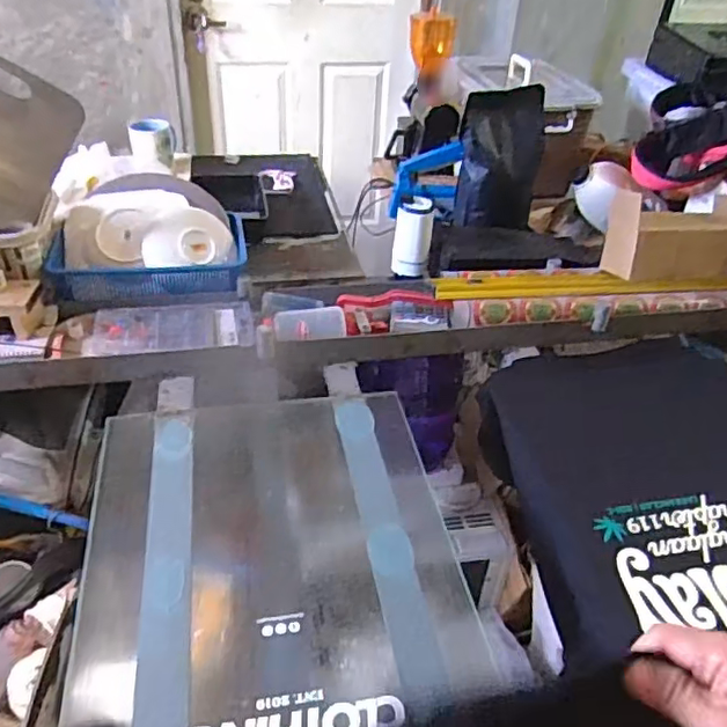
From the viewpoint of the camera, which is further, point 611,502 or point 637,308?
point 637,308

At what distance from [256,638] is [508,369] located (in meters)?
0.597

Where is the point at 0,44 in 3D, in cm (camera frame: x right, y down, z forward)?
(-122.5, -107.7, 223.8)

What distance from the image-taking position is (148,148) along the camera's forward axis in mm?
1538

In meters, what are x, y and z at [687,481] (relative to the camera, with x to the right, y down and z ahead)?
(0.416, 0.151, 0.852)

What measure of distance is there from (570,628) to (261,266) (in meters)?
0.821

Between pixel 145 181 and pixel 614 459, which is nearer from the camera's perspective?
pixel 614 459

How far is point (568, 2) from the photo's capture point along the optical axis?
2.258 meters

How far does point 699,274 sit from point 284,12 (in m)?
1.800

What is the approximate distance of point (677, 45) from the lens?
1607mm

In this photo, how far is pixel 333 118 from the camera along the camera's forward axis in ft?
8.124

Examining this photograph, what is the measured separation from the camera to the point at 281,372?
3.329 feet

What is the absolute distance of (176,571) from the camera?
721 mm

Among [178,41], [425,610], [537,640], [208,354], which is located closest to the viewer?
[425,610]

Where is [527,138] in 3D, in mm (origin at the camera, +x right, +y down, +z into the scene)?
(315, -432, 1272)

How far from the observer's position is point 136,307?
107.7 cm

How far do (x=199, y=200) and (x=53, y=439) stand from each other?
0.554 metres

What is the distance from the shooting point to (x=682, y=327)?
1168 millimetres

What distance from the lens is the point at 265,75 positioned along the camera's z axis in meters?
2.409

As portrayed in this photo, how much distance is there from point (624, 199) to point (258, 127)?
1692mm

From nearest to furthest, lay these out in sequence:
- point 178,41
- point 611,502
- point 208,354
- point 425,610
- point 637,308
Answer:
point 425,610 < point 611,502 < point 208,354 < point 637,308 < point 178,41

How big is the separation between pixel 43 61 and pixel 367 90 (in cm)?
114.2

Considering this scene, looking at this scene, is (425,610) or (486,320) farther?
(486,320)
